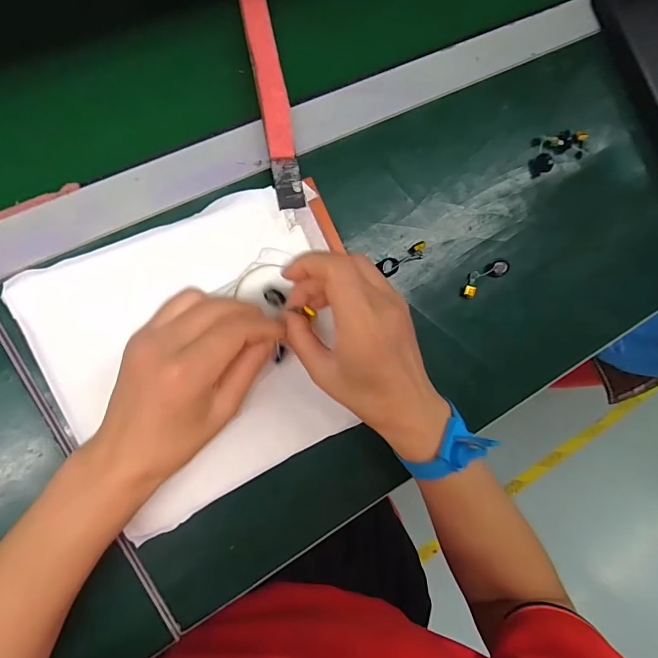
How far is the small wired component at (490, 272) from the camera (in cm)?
38.3
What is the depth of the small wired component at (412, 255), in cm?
36.5
